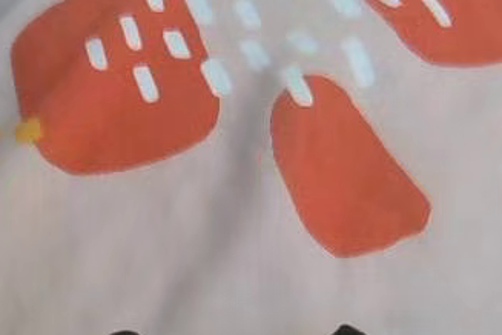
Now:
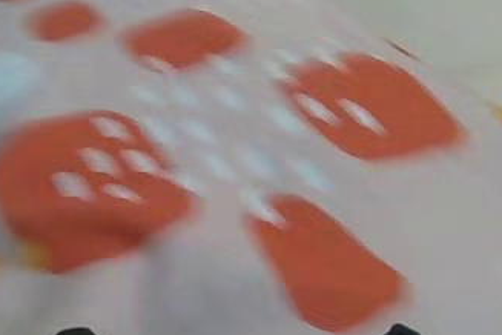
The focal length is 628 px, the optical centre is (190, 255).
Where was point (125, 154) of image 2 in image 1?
[158, 29]
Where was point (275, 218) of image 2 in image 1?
moved
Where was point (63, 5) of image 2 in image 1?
out of view
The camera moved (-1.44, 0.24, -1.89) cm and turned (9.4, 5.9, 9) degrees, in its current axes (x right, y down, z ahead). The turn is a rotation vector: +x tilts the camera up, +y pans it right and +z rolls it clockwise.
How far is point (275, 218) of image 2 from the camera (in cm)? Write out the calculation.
Same point in image 1: it moved, so can't triangulate
Estimated depth ≈ 19.0 cm
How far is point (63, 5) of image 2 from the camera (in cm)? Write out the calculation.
Same point in image 1: out of view, so can't triangulate
Estimated depth ≈ 31.4 cm
